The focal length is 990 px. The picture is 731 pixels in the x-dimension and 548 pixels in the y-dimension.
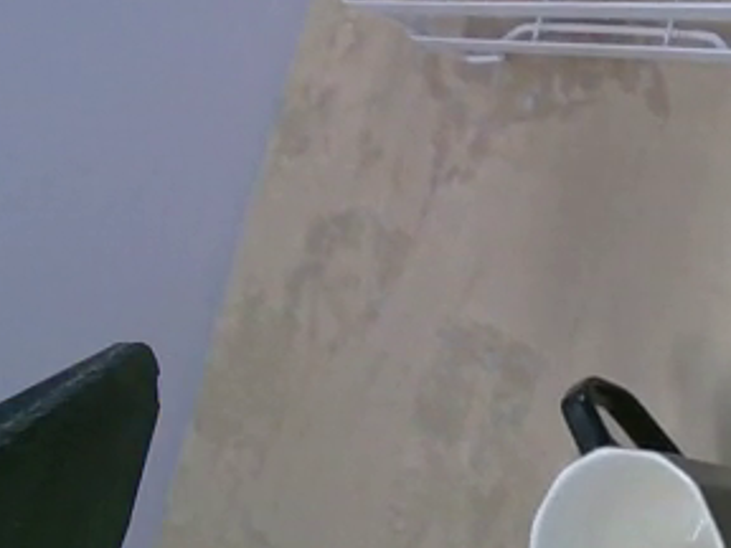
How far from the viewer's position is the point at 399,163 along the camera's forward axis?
65.4 centimetres

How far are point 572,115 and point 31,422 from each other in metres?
0.484

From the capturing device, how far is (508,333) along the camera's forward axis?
22.23 inches

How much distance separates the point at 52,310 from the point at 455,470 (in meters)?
0.292

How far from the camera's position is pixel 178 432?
2.476 feet

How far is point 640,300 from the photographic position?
507 mm

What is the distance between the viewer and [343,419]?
643 millimetres

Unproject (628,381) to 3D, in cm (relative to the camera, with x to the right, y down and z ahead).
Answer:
(13.6, 5.6, 50.4)

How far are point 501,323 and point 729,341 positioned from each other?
5.58 inches

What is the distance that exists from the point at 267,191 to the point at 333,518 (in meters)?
0.247

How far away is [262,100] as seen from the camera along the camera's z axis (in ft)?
2.493

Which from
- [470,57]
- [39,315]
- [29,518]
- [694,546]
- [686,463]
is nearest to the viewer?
[29,518]

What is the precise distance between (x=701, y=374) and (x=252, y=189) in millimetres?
397

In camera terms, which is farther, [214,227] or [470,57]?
[214,227]

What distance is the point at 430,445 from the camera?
0.589 m

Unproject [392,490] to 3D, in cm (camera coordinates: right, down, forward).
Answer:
(1.7, 12.9, 60.3)

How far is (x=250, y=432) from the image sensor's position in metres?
0.705

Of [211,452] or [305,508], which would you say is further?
[211,452]

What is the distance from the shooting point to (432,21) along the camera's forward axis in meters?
0.661

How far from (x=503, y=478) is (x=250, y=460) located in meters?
0.216

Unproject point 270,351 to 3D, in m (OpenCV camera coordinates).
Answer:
(-0.064, 0.053, 0.707)

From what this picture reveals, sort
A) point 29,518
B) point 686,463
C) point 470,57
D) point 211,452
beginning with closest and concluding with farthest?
point 29,518, point 686,463, point 470,57, point 211,452

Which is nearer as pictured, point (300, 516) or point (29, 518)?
point (29, 518)
